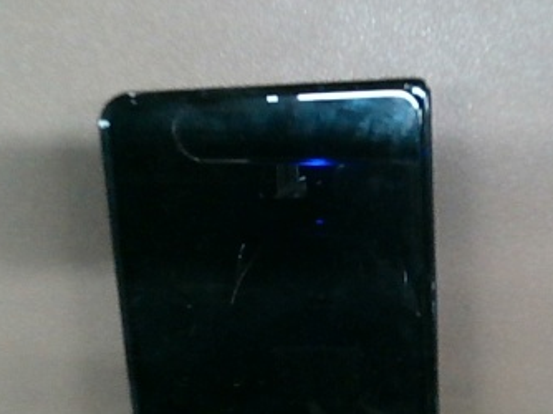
what is distance between the long black phone at x=274, y=335 and the surface at x=176, y=313
Answer:
roughly 2.2 centimeters
What's the camera depth reading for the surface at x=93, y=173?
Answer:
roughly 15.6 centimeters
